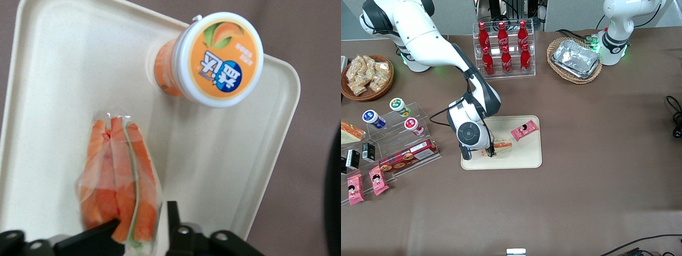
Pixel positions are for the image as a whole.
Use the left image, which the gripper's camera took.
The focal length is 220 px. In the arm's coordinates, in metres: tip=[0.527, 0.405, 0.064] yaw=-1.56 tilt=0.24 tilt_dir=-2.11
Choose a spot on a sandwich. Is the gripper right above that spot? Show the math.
Sandwich: pixel (119, 181)
Where the gripper would land: (147, 211)
Offset right in the picture ~ -0.018 m
Offset up in the picture ~ 0.031 m
Picture right, in the arm's axes = (cos(yaw), sin(yaw)) = (cos(-1.56), sin(-1.56)) = (0.011, -1.000)
Picture up, in the arm's axes = (-sin(yaw), cos(yaw)) = (1.000, 0.011)
Move = offset right * picture right + offset up * picture up = -0.018 * (0.011, -1.000) + 0.031 * (1.000, 0.011) = (0.031, 0.018) m
Goal = tip + move = (0.527, 0.405) + (0.031, 0.018) = (0.558, 0.423) m
Distance to move = sqrt(0.031**2 + 0.018**2) = 0.036 m
Lined up (within 0.02 m)? 0.036 >= 0.02, so no
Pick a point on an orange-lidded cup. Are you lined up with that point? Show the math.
Orange-lidded cup: pixel (215, 58)
Where the gripper would land: (147, 211)
Offset right in the picture ~ 0.041 m
Offset up in the picture ~ 0.102 m
Picture right, in the arm's axes = (cos(yaw), sin(yaw)) = (cos(-1.56), sin(-1.56)) = (0.011, -1.000)
Picture up, in the arm's axes = (-sin(yaw), cos(yaw)) = (1.000, 0.011)
Move = offset right * picture right + offset up * picture up = 0.041 * (0.011, -1.000) + 0.102 * (1.000, 0.011) = (0.102, -0.040) m
Goal = tip + move = (0.527, 0.405) + (0.102, -0.040) = (0.629, 0.365) m
Distance to move = sqrt(0.102**2 + (-0.040)**2) = 0.110 m
Lined up (within 0.02 m)? 0.110 >= 0.02, so no
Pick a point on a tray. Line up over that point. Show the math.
Tray: pixel (61, 66)
Where the gripper would land: (147, 211)
Offset right in the picture ~ -0.059 m
Offset up in the picture ~ 0.102 m
Picture right, in the arm's axes = (cos(yaw), sin(yaw)) = (cos(-1.56), sin(-1.56)) = (0.011, -1.000)
Picture up, in the arm's axes = (-sin(yaw), cos(yaw)) = (1.000, 0.011)
Move = offset right * picture right + offset up * picture up = -0.059 * (0.011, -1.000) + 0.102 * (1.000, 0.011) = (0.101, 0.060) m
Goal = tip + move = (0.527, 0.405) + (0.101, 0.060) = (0.628, 0.465) m
Distance to move = sqrt(0.101**2 + 0.060**2) = 0.117 m
Lined up before moving (within 0.02 m)? 0.117 >= 0.02, so no
